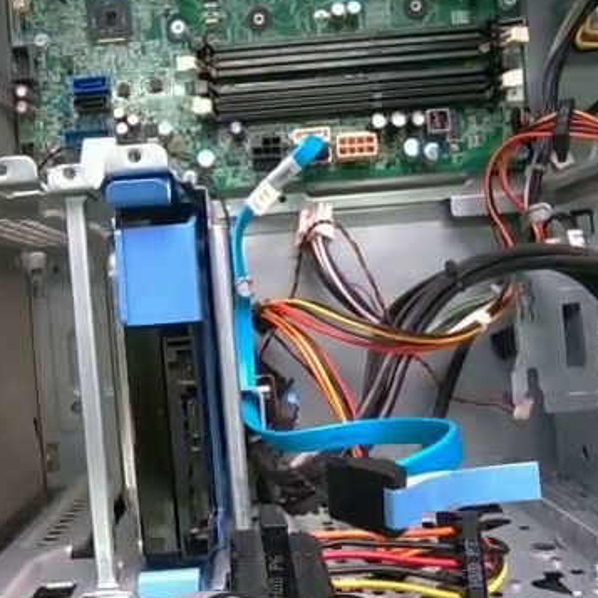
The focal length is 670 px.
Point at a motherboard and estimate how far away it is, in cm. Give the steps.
Pixel: (213, 27)
Edge pixels: (12, 44), (505, 44)
Size in pixels = 505 - 12 = 493 px
Actual size ~ 23.2 cm
Distance from the camera = focal length * actual size / size in pixels = 670 * 23.2 / 493 = 31.5 cm
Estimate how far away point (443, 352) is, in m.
0.329
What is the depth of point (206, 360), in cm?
18.6
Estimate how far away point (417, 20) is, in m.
0.314
